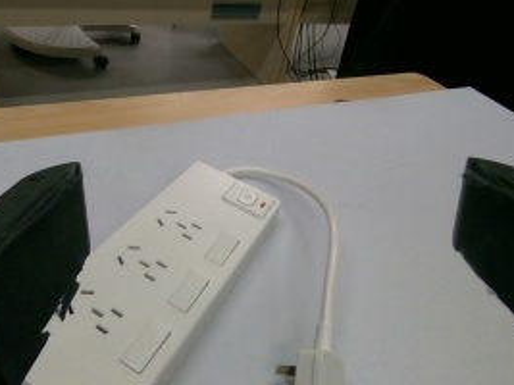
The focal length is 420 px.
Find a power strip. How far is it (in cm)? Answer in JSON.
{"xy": [170, 274], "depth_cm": 27.4}
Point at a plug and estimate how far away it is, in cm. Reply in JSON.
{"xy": [314, 366], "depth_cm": 22.6}
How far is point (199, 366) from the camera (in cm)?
25.3
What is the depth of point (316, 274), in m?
0.33
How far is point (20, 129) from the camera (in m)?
0.44
